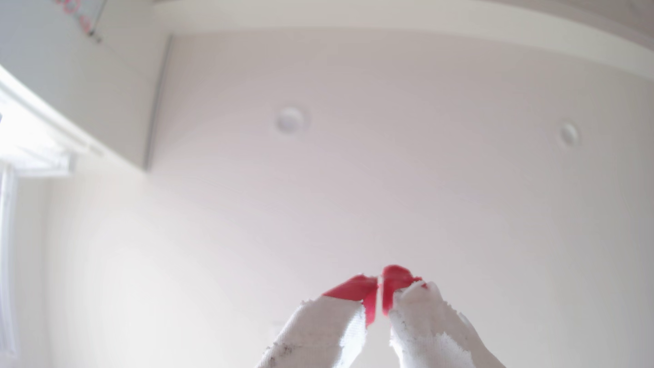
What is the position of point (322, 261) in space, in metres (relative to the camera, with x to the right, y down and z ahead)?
(-0.035, 0.115, 0.691)

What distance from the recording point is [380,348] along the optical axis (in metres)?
0.621

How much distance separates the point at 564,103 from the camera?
0.714 metres

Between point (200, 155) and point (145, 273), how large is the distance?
24.6 centimetres

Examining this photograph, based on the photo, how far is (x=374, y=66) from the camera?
72.0cm

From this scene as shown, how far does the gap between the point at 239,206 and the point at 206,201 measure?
61 mm

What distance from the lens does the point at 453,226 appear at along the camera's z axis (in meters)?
0.693

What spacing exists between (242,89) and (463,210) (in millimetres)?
441

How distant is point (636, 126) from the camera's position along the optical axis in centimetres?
71.0

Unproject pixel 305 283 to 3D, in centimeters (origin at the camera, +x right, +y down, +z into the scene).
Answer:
(-6.4, 15.2, 68.9)

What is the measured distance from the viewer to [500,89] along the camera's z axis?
716 mm

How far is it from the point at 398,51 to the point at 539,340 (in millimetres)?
609

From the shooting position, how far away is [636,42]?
0.640m

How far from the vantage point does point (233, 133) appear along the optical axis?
2.330ft

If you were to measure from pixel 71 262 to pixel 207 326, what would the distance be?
34.2cm

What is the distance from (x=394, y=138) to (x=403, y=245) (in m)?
0.180

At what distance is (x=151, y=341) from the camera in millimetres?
682

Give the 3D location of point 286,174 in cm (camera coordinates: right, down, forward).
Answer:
(-9.5, -3.0, 70.4)
